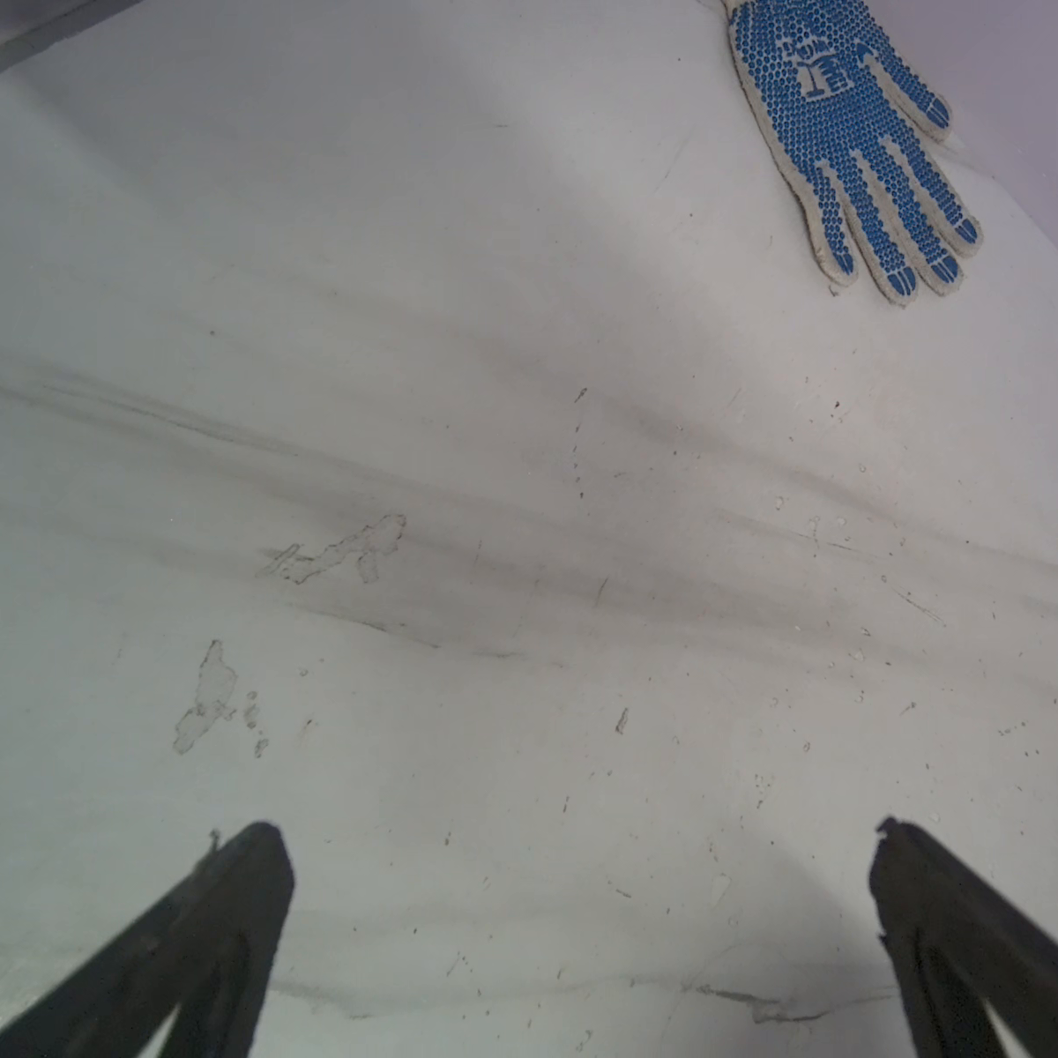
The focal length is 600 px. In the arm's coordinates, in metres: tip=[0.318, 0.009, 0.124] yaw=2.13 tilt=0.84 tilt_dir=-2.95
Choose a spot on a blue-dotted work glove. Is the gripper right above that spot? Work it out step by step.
Blue-dotted work glove: at (830, 85)
Going straight down, the gripper lands at: (467, 787)
Gap right in the picture ≈ 0.176 m
Gap up in the picture ≈ 0.331 m
Picture right, in the arm's axes = (cos(yaw), sin(yaw)) = (cos(2.13), sin(2.13)) = (-0.531, 0.848)
Picture up, in the arm's axes = (-sin(yaw), cos(yaw)) = (-0.848, -0.531)
Move = gap right × picture right + gap up × picture up = 0.176 × (-0.531, 0.848) + 0.331 × (-0.848, -0.531) = (-0.374, -0.027) m
New position = tip + move = (0.318, 0.009) + (-0.374, -0.027) = (-0.056, -0.018) m
Length of the move = √((-0.374)² + (-0.027)²) = 0.375 m
Lined up (within 0.02 m)? 0.375 ≥ 0.02, so no
